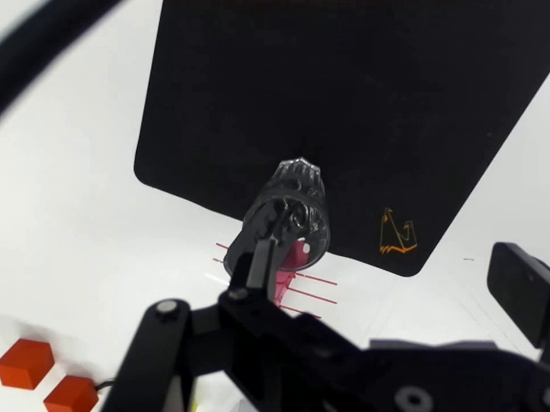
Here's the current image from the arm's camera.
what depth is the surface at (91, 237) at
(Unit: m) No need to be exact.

I'd estimate 0.53m.

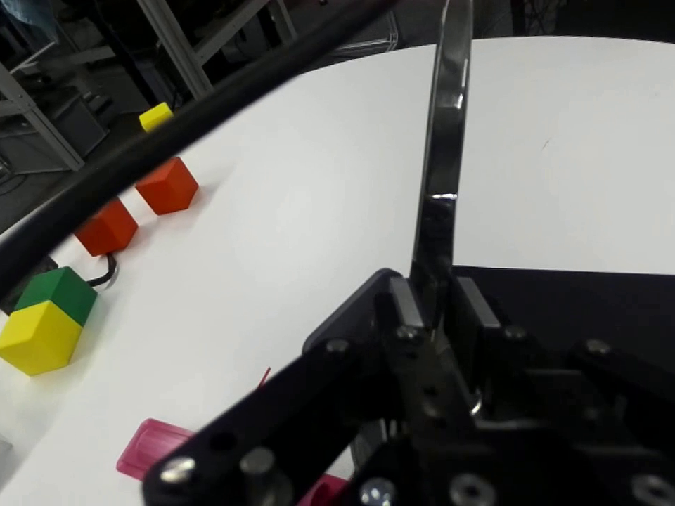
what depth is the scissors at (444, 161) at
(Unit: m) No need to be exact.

I'd estimate 0.16m.

